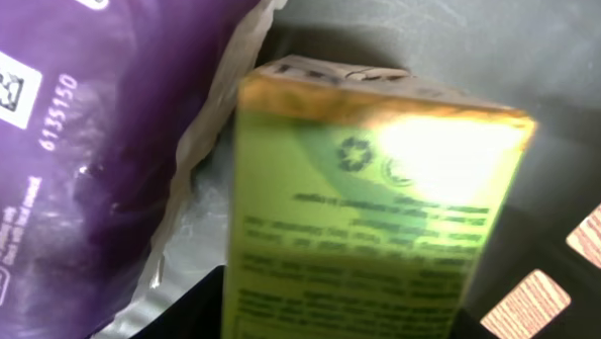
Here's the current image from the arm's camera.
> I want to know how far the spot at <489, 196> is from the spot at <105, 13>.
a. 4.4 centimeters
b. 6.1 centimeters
b
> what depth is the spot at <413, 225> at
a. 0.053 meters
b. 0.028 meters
a
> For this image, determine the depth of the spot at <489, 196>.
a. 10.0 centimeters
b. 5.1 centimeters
b
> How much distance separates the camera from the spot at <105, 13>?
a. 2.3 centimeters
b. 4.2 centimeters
b
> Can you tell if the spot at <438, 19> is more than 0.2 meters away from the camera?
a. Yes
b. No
b
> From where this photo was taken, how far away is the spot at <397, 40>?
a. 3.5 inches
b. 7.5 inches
a
